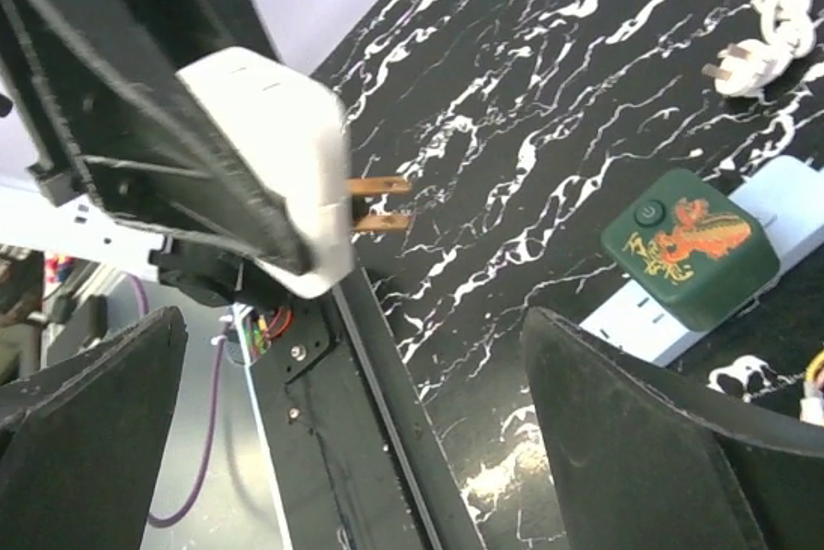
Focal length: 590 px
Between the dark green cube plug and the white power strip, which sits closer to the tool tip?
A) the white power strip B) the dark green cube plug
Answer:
B
